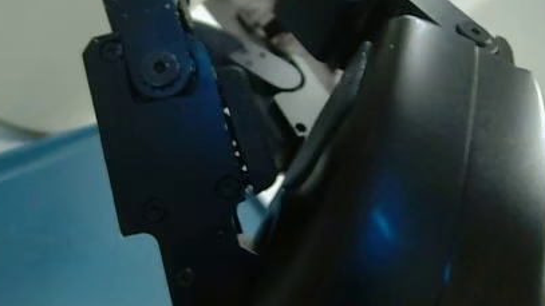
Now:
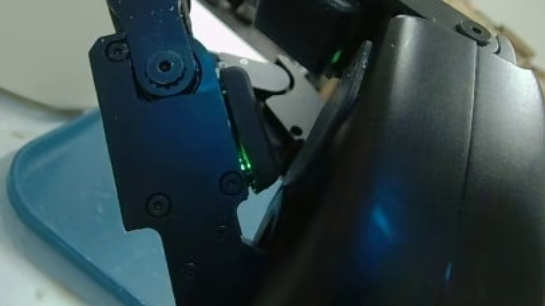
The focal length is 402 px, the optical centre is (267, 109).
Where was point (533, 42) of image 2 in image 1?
out of view
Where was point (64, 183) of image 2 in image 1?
out of view
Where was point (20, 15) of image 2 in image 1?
out of view
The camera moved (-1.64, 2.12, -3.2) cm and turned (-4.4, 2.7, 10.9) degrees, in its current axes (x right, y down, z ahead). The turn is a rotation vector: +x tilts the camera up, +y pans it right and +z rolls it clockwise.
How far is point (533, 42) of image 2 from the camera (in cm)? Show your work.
Match in image 1: out of view, so can't triangulate
Depth by eye ≈ 288.6 cm
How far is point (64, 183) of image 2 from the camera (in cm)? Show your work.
Match in image 1: out of view, so can't triangulate
Depth by eye ≈ 22.3 cm
